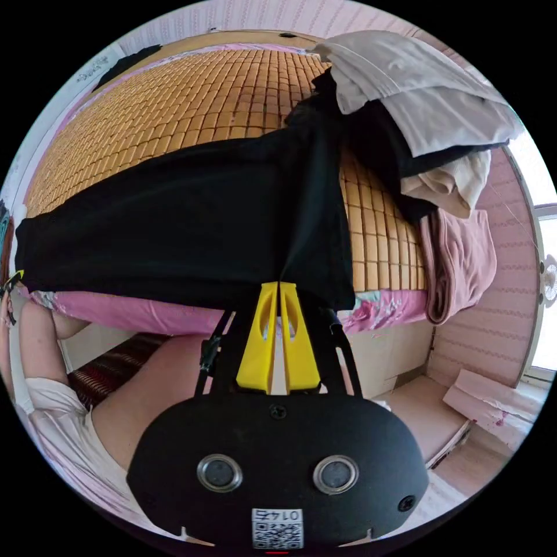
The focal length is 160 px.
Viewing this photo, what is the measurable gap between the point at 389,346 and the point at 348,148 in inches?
54.17

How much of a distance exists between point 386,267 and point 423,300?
159 mm

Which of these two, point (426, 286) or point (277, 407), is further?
point (426, 286)

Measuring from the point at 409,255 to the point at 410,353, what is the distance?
150.6 cm

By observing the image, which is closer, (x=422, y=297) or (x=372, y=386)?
(x=422, y=297)

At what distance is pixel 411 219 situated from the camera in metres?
0.257

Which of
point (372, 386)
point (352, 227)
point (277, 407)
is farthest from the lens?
point (372, 386)

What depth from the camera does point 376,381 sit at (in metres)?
1.126

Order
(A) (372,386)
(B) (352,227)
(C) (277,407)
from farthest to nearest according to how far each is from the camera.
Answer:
1. (A) (372,386)
2. (B) (352,227)
3. (C) (277,407)

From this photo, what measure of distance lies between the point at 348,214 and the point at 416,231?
0.182m

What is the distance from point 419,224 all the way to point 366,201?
13.8 centimetres

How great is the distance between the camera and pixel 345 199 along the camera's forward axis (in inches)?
9.76

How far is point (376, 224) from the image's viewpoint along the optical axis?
0.854 ft

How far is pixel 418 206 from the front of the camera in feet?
0.752

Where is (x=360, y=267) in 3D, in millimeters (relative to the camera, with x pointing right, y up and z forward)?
(134, 27, 255)

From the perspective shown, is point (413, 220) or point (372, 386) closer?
point (413, 220)

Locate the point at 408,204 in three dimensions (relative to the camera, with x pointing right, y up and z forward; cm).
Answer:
(25.0, 15.6, 24.1)

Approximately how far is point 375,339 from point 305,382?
4.164 ft

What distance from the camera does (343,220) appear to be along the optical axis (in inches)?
8.81

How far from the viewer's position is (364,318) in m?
0.279

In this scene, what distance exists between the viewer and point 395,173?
0.606 ft

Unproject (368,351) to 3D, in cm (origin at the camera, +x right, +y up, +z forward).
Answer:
(65.6, -50.0, 106.0)

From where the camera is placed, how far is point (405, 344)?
3.781ft
